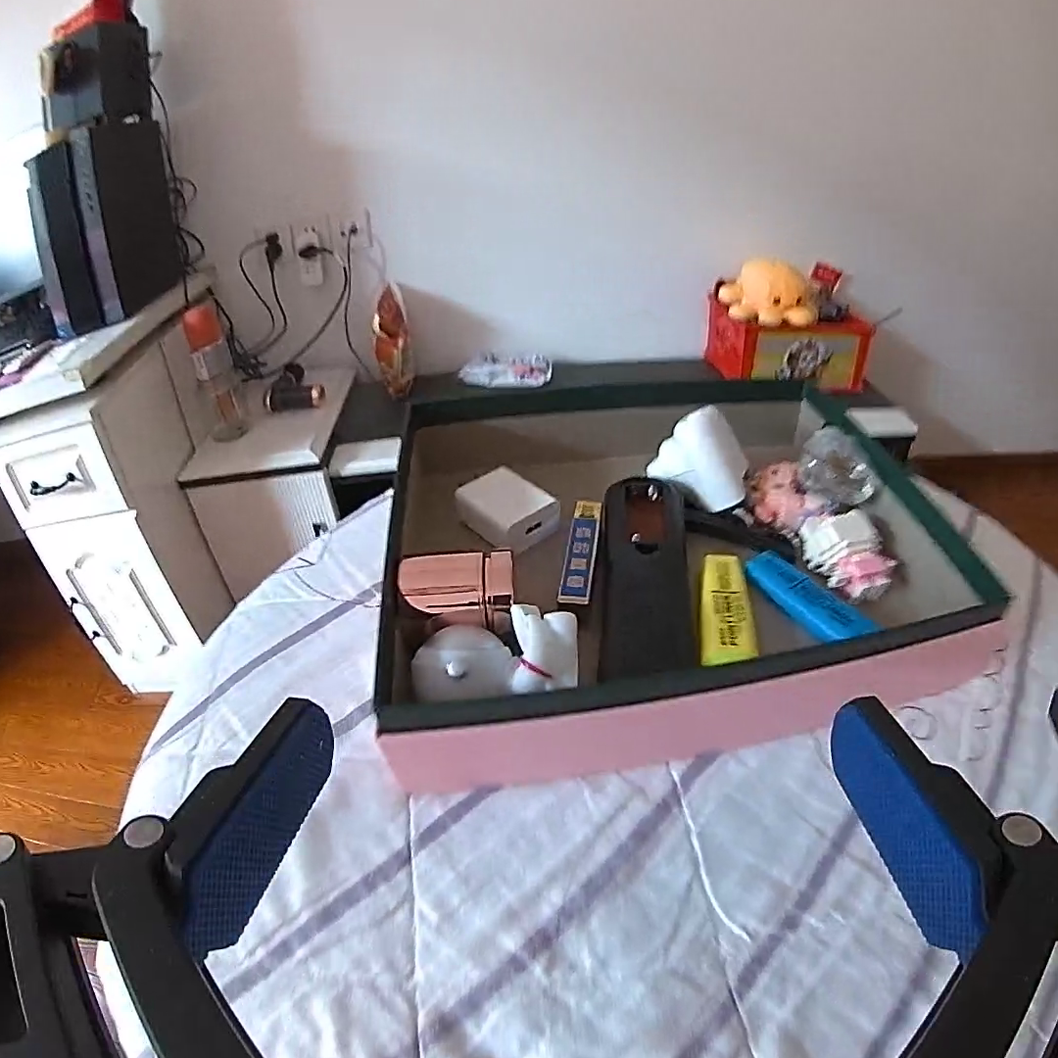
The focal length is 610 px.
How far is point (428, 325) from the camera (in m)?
1.235
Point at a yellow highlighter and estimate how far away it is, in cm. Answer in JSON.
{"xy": [724, 593], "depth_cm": 29.4}
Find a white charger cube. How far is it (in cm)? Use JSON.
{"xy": [501, 504], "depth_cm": 33.7}
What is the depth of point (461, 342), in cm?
127.2
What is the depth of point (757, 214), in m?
1.173
